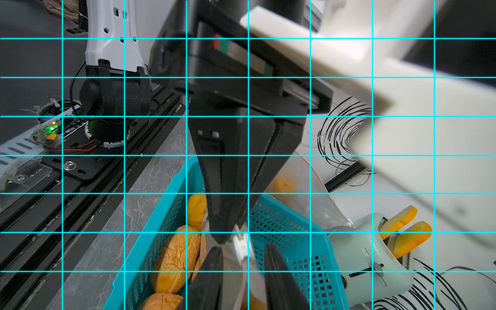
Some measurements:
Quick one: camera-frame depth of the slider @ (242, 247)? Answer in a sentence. The range from the camera to the slider @ (242, 247) is 0.090 m.
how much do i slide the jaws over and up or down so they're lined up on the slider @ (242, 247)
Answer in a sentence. Before approaching the slider @ (242, 247), the arm must first move 0.001 m left and 0.008 m up.
